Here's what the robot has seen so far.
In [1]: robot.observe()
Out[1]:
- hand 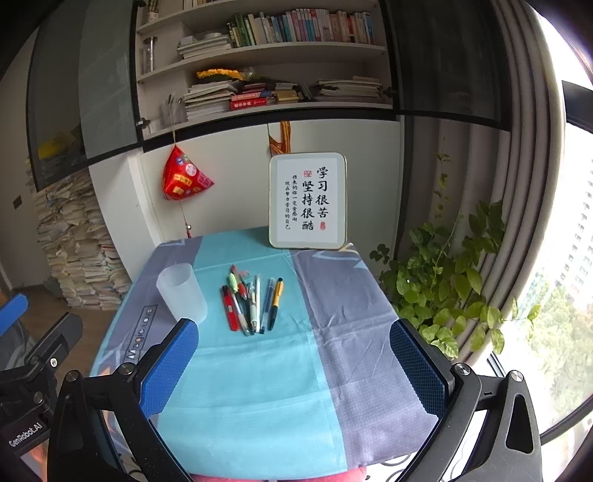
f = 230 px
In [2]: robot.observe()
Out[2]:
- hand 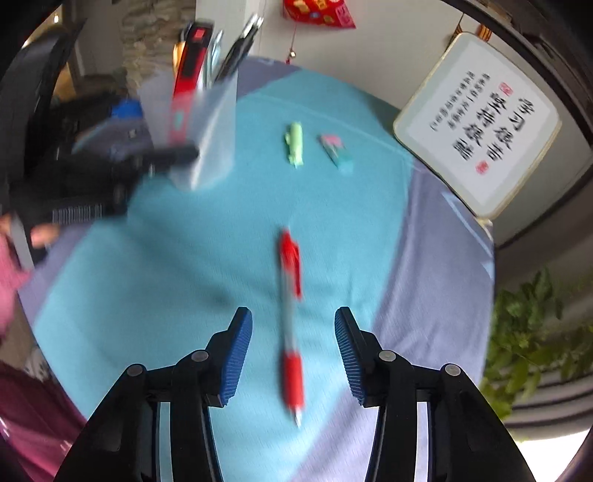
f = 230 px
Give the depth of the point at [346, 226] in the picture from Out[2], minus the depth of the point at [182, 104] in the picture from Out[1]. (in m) -0.475 metres
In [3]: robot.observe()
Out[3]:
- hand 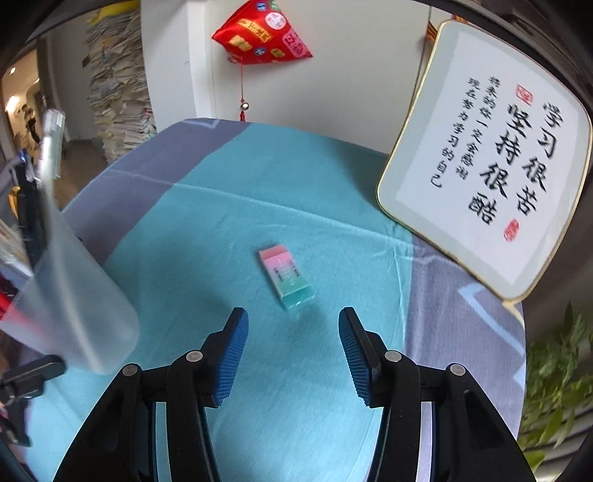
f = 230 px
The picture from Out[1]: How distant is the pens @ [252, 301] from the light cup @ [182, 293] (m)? 0.130 metres
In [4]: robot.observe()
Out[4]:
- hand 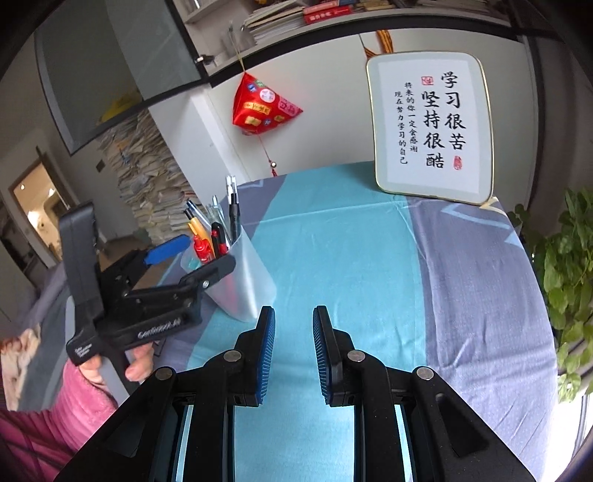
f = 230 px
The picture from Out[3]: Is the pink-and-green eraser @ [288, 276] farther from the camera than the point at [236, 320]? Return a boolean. True
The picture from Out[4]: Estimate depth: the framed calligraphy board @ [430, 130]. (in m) 0.253 metres
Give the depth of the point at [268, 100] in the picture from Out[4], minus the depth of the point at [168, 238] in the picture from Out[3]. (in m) 0.330 metres
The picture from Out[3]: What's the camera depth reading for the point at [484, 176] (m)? 0.137 metres
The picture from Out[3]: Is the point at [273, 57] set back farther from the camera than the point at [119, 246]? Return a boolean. True
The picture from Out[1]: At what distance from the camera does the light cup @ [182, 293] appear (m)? 0.340 metres
